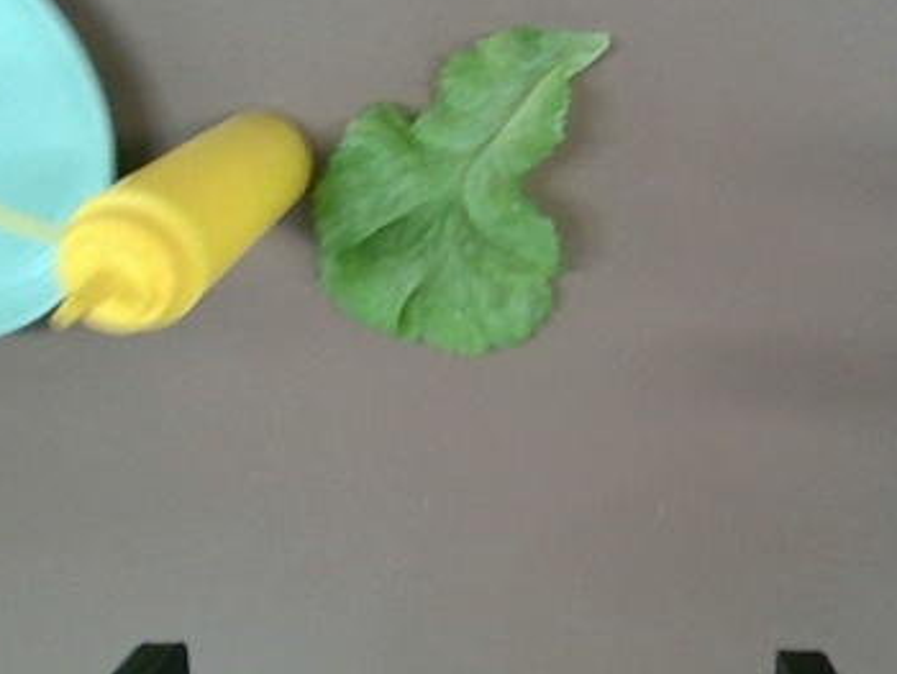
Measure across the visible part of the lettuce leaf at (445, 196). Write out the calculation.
Physical size: about 14.0 cm
Opposite edges: (415, 339), (477, 45)
Apparent size = sqrt((477 - 415)^2 + (339 - 45)^2) = 300 px
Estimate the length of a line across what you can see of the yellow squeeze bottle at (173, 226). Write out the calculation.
Physical size: about 4.4 cm
Opposite edges: (125, 178), (221, 274)
Apparent size = sqrt((221 - 125)^2 + (274 - 178)^2) = 136 px
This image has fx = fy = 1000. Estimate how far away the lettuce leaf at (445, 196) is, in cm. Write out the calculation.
Distance = focal length * physical size / apparent size = 1000 * 14.0 / 300 = 46.7 cm
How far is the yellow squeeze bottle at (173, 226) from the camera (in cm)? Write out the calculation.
Distance = focal length * physical size / apparent size = 1000 * 4.4 / 136 = 32.4 cm
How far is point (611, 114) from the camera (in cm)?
43.4
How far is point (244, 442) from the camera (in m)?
0.509
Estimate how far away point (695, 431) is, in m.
0.491
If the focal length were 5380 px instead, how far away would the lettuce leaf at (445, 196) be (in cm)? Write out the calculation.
Distance = focal length * physical size / apparent size = 5380 * 14.0 / 300 = 251.1 cm
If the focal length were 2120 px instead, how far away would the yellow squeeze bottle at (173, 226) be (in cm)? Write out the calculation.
Distance = focal length * physical size / apparent size = 2120 * 4.4 / 136 = 68.6 cm
